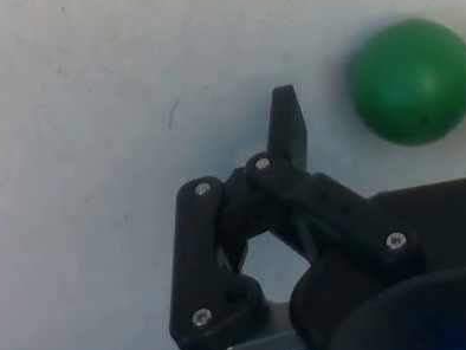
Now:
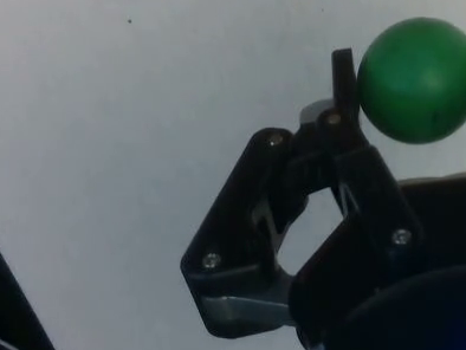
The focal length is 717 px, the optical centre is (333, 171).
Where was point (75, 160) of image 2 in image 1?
out of view
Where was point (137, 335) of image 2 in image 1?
out of view
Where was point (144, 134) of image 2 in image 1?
out of view
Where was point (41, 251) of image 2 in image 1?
out of view
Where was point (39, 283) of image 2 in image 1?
out of view
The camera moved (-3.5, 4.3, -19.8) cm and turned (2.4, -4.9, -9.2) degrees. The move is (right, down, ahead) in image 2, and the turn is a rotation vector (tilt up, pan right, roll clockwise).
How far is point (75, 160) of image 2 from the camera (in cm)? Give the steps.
Same point in image 1: out of view, so can't triangulate
Depth by eye: about 54.3 cm
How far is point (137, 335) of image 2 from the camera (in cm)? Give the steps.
Same point in image 1: out of view, so can't triangulate
Depth by eye: about 65.0 cm
